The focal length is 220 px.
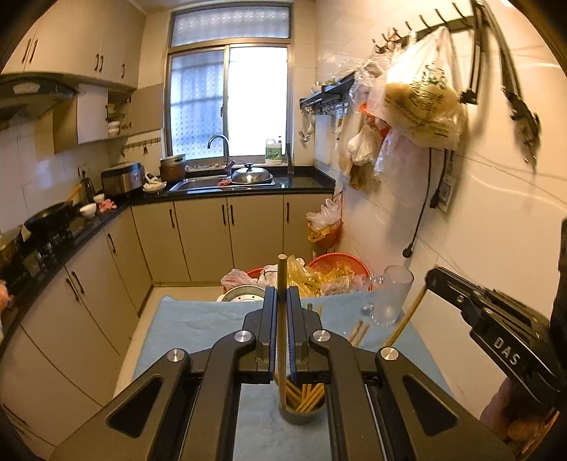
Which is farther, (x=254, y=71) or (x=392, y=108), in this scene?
(x=254, y=71)

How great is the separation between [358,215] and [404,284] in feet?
2.331

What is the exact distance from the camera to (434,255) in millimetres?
557

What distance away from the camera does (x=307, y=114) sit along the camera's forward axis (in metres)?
1.561

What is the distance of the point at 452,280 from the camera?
0.125 meters

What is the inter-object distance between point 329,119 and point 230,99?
94.8cm

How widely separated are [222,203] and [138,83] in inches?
58.06

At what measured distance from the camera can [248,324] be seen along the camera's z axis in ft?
0.302

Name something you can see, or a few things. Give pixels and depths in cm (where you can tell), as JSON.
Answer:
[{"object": "blue cloth", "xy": [198, 319], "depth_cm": 51.9}, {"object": "grey cup", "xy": [301, 411], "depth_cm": 25.6}, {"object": "clear glass mug", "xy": [389, 298]}, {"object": "wooden chopstick", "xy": [281, 319]}]

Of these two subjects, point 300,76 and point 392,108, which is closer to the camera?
point 392,108

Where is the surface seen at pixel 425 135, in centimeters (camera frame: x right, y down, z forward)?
(35.4, -24.8, 41.0)

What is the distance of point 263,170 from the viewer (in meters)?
1.573

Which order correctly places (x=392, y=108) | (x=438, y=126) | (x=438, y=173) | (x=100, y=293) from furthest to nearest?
1. (x=100, y=293)
2. (x=438, y=173)
3. (x=392, y=108)
4. (x=438, y=126)

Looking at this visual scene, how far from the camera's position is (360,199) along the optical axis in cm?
106.1

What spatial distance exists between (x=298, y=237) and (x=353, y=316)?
1.040 m

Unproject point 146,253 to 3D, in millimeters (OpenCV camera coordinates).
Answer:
(-1064, 138, 1464)

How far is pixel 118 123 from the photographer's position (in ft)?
4.344

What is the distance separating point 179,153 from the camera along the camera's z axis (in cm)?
178.9
